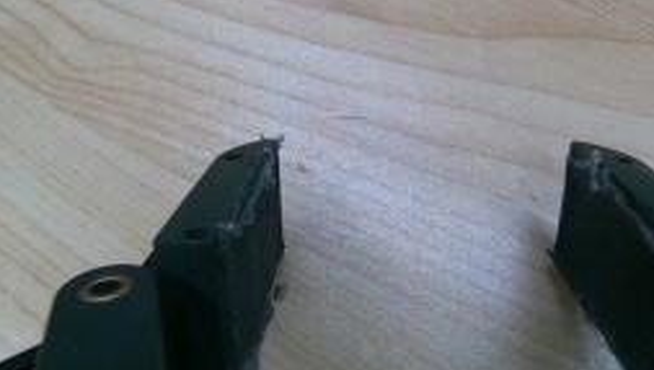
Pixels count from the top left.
The camera's distance to the spot at pixel (580, 304) comes out to 10.0 cm.
The spot at pixel (257, 84) lies at a distance from the spot at pixel (6, 161) of about 5.5 cm.
The spot at pixel (257, 84) appears at a camera distance of 12.8 cm.
